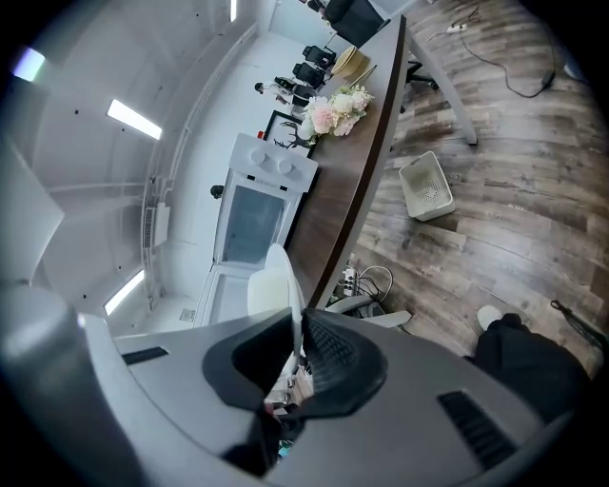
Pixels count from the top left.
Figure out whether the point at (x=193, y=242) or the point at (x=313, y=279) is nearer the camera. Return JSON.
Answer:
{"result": "point at (x=313, y=279)"}
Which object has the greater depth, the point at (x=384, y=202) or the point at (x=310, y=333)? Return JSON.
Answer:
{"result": "point at (x=384, y=202)"}
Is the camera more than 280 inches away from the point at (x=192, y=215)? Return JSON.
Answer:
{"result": false}
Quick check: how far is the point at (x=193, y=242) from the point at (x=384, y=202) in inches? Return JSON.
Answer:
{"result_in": 166.4}
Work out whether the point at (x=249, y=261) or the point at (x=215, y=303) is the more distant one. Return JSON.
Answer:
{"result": "point at (x=249, y=261)"}
